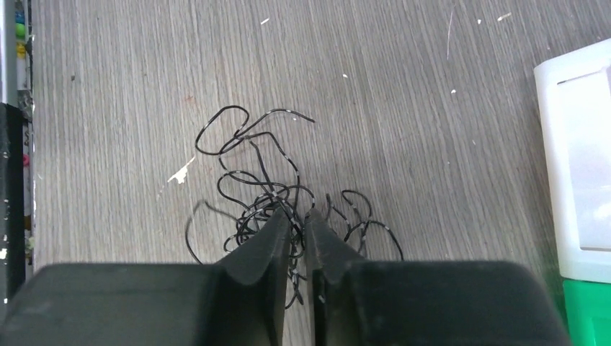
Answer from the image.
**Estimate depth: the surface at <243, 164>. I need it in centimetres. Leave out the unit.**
20

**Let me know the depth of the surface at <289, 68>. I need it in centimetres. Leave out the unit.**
21

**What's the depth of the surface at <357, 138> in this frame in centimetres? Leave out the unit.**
20

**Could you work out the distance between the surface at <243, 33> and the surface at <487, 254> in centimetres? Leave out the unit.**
22

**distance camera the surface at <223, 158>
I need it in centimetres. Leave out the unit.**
20

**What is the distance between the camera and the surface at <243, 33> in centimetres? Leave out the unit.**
22

